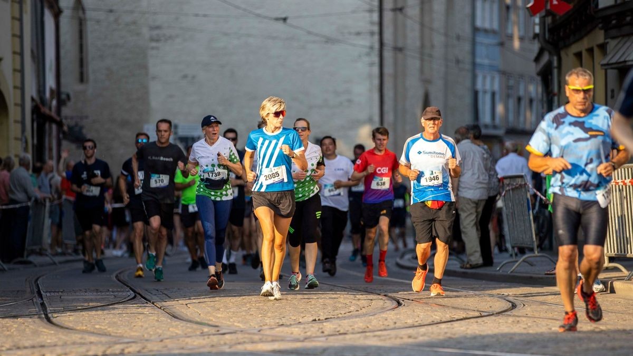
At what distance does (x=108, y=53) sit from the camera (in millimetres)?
42719

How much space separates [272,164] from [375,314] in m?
2.24

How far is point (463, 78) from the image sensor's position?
52062 millimetres

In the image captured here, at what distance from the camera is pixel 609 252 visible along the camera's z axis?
42.4 ft

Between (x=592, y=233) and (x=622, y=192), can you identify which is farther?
(x=622, y=192)

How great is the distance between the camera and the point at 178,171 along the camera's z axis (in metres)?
18.7

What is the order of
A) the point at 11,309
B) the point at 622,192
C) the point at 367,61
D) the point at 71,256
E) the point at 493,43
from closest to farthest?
1. the point at 11,309
2. the point at 622,192
3. the point at 71,256
4. the point at 367,61
5. the point at 493,43

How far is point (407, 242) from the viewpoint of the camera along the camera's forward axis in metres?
31.4

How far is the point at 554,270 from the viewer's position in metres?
14.3

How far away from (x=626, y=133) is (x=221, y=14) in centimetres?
3600

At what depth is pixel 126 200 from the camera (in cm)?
1544

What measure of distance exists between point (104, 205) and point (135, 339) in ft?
30.6

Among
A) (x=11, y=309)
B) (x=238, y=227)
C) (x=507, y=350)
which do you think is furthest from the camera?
(x=238, y=227)

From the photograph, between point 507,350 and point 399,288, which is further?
point 399,288

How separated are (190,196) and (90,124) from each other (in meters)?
26.7

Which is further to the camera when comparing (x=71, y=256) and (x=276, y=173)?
(x=71, y=256)

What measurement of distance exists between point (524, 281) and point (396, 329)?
235 inches

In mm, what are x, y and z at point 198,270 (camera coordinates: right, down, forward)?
(-1724, 1351, 17219)

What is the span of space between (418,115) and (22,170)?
28.1m

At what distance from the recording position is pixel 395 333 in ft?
27.0

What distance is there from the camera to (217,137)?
44.1 feet

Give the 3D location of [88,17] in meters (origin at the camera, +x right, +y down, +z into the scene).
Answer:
(-8.27, -5.84, 42.97)

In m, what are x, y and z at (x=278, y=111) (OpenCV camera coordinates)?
(-0.36, -0.63, 11.14)
